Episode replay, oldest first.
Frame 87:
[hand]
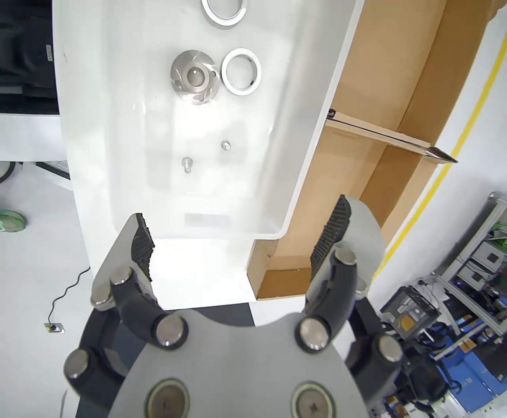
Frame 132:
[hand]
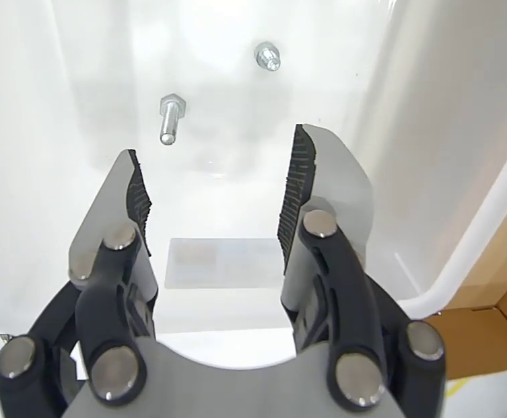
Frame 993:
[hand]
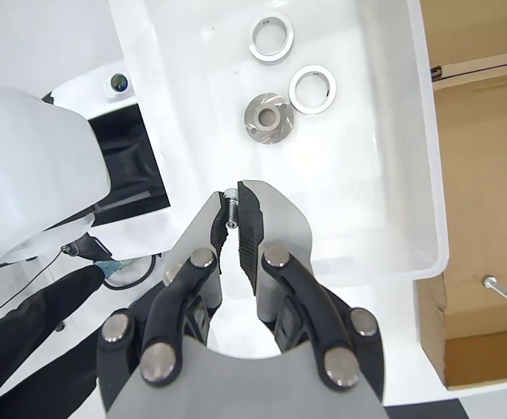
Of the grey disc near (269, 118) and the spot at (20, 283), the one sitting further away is the spot at (20, 283).
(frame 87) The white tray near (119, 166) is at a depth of 25.4 centimetres.
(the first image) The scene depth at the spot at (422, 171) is 45.7 centimetres.
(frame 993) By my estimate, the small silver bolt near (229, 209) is 12.5 centimetres from the camera.
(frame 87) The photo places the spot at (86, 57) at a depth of 19.2 centimetres.
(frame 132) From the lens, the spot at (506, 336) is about 35.6 centimetres away.
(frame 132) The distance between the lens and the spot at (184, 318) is 14.9 centimetres.
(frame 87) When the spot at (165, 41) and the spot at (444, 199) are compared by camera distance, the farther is the spot at (444, 199).
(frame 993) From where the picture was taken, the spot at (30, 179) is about 26.3 centimetres away.
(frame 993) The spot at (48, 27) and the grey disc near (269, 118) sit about 124.9 centimetres from each other.
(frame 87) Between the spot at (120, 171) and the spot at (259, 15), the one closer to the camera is the spot at (259, 15).
